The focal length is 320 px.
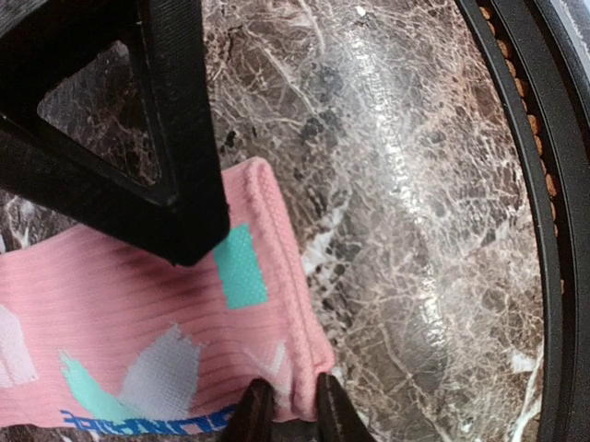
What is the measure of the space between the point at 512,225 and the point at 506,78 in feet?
0.181

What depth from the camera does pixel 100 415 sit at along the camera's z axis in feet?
0.305

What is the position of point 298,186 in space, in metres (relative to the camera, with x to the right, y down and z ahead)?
(0.003, -0.011, 0.096)

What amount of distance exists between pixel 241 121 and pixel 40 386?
14.3 centimetres

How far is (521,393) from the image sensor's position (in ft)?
0.290

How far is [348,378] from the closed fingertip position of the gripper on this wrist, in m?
0.018

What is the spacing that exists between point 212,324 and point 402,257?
6.2 cm

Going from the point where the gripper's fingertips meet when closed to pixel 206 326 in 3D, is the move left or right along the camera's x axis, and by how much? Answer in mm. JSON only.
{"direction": "left", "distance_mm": 27}

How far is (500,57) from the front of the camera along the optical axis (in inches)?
3.58

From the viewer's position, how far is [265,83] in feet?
0.321

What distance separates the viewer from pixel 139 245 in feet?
0.199

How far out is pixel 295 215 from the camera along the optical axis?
96mm

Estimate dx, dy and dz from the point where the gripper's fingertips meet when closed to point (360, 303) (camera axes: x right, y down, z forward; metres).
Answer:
(0.020, -0.029, 0.002)

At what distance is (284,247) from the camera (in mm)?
88

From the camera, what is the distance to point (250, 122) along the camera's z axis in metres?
0.098

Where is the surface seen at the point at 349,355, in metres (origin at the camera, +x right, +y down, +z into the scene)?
(0.020, 0.043, 0.095)

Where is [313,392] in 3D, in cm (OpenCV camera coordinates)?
(0.7, 4.8, 8.0)

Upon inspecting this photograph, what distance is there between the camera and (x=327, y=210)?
3.77 inches

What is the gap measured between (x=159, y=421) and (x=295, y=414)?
0.051 metres

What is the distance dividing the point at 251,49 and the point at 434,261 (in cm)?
9.4

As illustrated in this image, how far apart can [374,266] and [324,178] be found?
0.103ft

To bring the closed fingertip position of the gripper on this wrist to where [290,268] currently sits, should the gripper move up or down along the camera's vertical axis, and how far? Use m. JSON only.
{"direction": "up", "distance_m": 0.041}
